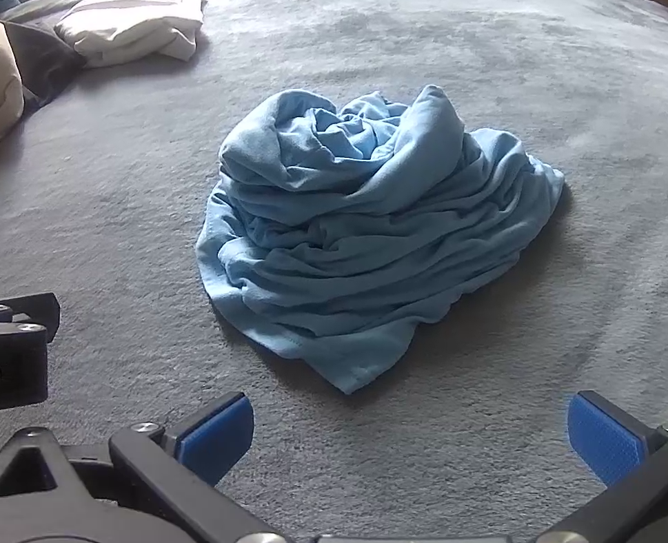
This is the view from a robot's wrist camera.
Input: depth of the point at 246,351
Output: about 30.1 centimeters
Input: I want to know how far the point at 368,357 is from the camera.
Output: about 28.8 centimeters
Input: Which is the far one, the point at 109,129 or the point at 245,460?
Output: the point at 109,129
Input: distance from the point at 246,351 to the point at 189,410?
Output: about 5.0 centimeters
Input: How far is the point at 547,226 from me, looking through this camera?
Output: about 35.8 centimeters
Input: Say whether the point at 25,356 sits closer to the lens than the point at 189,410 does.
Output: yes
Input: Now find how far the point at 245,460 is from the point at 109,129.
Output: about 36.8 centimeters
